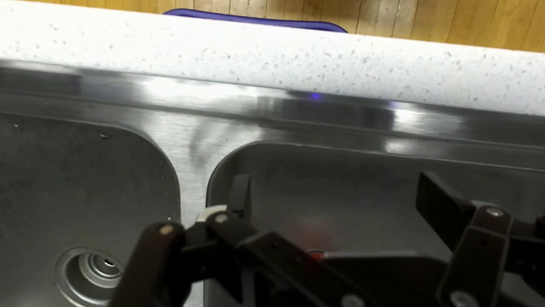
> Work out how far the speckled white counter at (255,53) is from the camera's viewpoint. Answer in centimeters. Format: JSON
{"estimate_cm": 20.8}
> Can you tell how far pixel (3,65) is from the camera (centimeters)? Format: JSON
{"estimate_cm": 22.0}
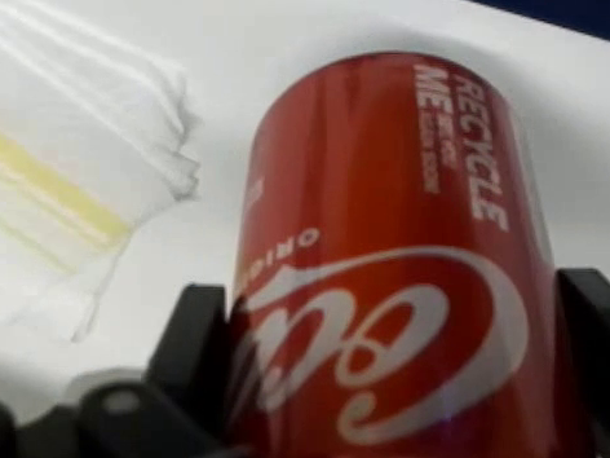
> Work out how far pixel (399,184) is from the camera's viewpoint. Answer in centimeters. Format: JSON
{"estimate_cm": 15.7}
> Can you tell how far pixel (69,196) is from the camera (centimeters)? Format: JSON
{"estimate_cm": 28.2}
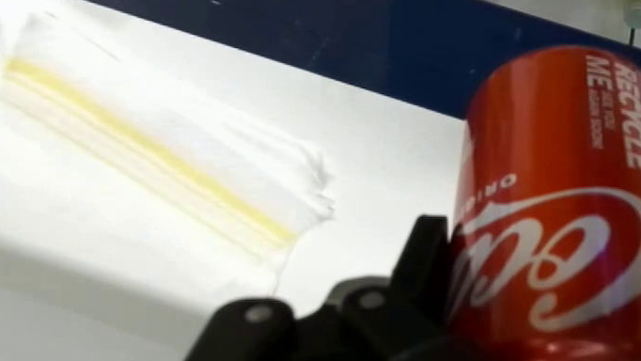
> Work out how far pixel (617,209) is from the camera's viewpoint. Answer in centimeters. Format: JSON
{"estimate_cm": 13.1}
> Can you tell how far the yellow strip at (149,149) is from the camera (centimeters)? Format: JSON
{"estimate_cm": 33.9}
